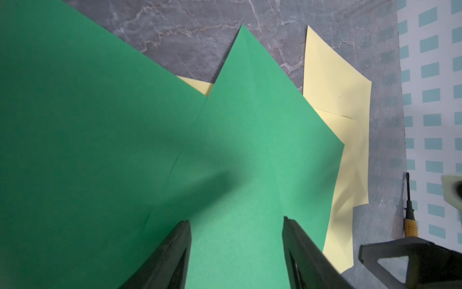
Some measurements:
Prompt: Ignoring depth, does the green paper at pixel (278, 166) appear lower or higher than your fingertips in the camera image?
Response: higher

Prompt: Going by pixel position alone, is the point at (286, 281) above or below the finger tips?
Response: below

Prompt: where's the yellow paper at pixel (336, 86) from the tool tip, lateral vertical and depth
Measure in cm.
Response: right: 13.1; up: 5.2; forward: 15.0

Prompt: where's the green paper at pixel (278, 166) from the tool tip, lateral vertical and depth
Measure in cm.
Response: right: 4.0; up: 0.4; forward: 5.6

